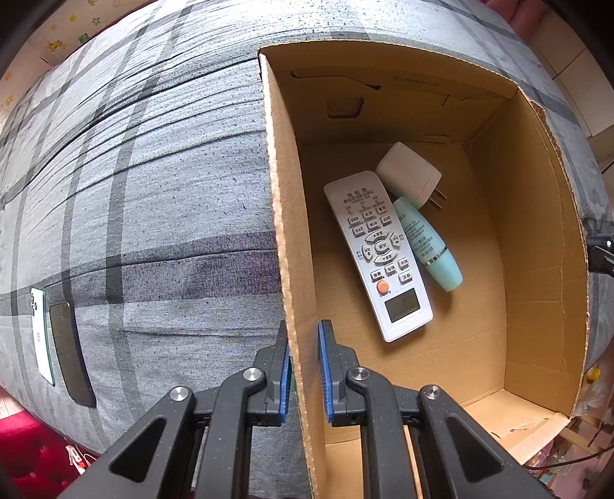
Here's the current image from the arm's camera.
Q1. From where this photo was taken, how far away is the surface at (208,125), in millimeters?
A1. 224 millimeters

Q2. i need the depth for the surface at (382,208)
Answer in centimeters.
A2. 17.8 centimeters

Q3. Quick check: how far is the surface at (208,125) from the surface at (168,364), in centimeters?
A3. 25.5 centimeters

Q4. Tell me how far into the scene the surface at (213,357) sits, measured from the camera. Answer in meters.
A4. 0.185 meters

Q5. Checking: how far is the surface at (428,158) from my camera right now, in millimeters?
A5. 207 millimeters

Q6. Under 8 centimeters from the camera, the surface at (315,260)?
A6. No

